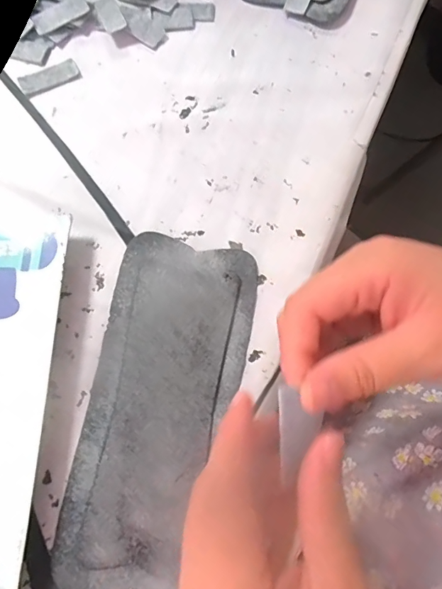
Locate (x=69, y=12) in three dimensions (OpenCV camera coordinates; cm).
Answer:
(-12.5, -23.3, 34.2)

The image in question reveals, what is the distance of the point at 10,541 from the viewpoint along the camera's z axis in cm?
23.7

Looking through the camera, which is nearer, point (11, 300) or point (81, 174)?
point (11, 300)

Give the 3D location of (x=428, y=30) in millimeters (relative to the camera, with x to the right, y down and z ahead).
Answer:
(374, -476, 750)

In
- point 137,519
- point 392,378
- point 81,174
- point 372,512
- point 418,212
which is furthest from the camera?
point 418,212

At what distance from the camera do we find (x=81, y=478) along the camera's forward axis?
262 mm

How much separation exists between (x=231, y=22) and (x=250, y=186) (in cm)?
15.8

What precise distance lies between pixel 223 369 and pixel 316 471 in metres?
0.122

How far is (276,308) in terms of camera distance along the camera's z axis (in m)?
0.294

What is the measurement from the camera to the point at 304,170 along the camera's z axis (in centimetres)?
32.2

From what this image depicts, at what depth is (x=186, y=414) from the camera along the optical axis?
27.1 cm

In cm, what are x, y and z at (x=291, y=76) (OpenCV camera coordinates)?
(5.9, -18.1, 34.5)

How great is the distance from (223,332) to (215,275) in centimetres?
4.2

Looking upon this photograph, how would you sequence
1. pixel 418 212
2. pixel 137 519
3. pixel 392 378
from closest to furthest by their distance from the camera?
pixel 392 378, pixel 137 519, pixel 418 212

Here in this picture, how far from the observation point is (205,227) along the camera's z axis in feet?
1.016

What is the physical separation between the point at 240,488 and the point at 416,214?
47.59 inches

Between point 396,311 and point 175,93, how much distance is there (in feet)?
0.853

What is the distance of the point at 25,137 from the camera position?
0.326m

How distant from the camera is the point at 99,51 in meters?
0.349

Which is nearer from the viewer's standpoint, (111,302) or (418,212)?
(111,302)

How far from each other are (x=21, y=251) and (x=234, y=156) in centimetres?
17.1

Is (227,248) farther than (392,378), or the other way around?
(227,248)

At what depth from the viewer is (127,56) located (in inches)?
13.74
